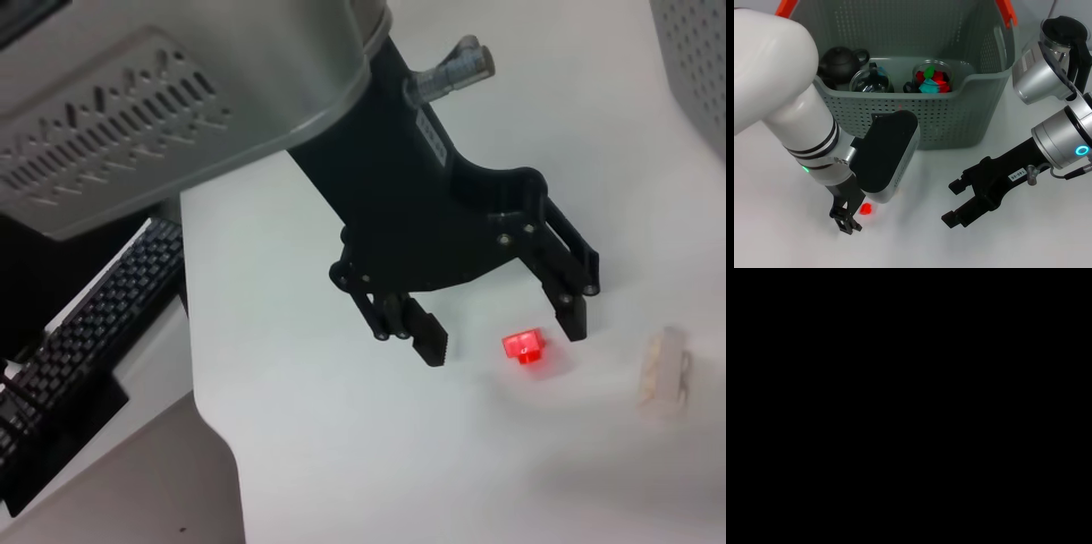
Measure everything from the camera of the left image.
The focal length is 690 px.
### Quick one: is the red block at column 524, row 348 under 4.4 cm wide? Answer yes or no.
Yes.

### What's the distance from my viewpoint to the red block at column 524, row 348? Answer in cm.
30.9

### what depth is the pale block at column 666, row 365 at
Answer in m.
0.276

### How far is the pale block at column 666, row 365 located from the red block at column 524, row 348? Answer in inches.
2.3

